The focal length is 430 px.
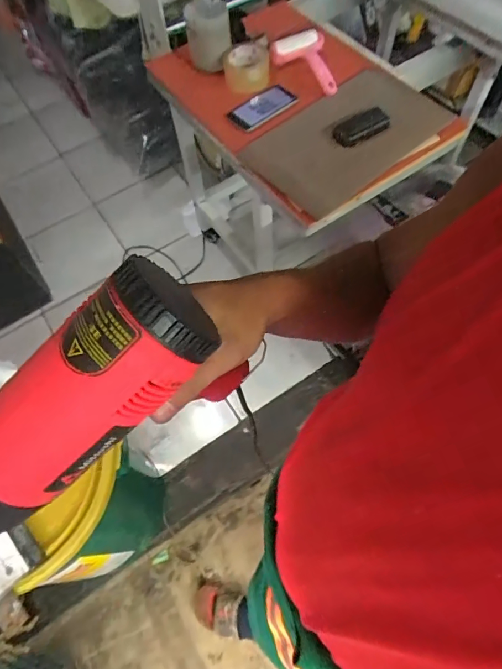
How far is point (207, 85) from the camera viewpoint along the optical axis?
944 millimetres

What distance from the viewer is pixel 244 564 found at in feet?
4.327

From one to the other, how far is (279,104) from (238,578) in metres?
1.287

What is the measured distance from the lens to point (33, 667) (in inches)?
44.81

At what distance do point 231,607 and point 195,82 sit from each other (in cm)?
135.5

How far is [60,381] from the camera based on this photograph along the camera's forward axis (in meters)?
0.214

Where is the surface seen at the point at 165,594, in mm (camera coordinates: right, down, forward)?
(-260, 789, 1298)

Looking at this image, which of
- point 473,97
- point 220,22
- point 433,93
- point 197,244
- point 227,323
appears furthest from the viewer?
point 197,244

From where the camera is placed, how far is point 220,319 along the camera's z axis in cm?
28.4

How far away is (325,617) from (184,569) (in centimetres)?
114.1

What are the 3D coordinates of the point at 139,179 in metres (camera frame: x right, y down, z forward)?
(-0.527, -0.727, 2.008)

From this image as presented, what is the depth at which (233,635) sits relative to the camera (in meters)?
1.187

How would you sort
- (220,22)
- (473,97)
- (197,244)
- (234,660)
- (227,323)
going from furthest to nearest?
(197,244)
(473,97)
(234,660)
(220,22)
(227,323)

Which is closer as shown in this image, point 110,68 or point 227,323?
point 227,323

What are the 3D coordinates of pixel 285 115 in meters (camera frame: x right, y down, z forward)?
(0.073, -0.468, 0.912)

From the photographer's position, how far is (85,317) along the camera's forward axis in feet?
0.706

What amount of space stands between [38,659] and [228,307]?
135.8 cm

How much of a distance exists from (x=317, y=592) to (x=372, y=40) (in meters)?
2.211

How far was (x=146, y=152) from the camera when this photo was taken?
2127mm

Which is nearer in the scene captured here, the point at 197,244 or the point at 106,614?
the point at 106,614

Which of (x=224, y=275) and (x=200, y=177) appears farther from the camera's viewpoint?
(x=224, y=275)

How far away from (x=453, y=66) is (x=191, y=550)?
166.8 cm

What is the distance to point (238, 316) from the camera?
291 mm
